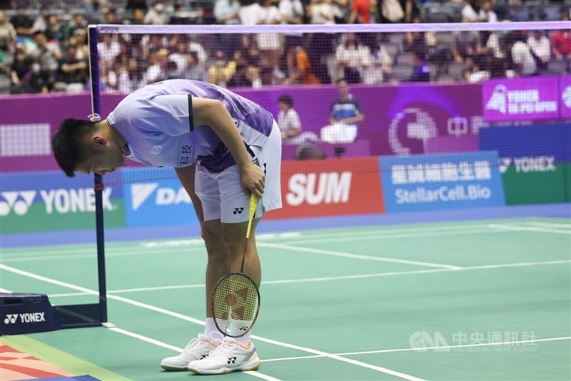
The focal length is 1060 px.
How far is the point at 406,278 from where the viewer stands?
10.5 meters

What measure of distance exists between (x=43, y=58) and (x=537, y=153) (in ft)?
29.0

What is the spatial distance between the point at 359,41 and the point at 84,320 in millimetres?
10467

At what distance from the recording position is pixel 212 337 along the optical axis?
6.62 m

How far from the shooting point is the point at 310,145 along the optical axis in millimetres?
15281

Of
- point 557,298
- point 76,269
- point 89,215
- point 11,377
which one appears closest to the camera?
point 11,377

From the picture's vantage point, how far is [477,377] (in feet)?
20.0

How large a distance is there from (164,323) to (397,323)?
71.3 inches

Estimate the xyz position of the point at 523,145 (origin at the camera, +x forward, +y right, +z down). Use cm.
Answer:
(1702, 382, -72)

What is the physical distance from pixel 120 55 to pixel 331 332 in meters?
8.69

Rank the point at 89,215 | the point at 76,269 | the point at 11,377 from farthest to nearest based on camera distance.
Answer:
the point at 89,215 → the point at 76,269 → the point at 11,377

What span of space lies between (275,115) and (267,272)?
16.4ft

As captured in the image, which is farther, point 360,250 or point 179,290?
point 360,250

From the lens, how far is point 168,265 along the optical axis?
1188 cm

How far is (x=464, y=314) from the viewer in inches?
329

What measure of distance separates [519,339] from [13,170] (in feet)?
33.7

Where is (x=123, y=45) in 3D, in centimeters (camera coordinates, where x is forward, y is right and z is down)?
(1636, -250, -224)

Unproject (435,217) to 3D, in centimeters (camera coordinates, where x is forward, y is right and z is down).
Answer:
(1634, 231, 42)

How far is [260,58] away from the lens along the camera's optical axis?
55.9 feet

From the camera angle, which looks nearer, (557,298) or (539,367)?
(539,367)

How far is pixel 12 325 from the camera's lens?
7.84 m

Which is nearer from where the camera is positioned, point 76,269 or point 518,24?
point 518,24

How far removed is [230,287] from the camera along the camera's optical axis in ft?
20.3
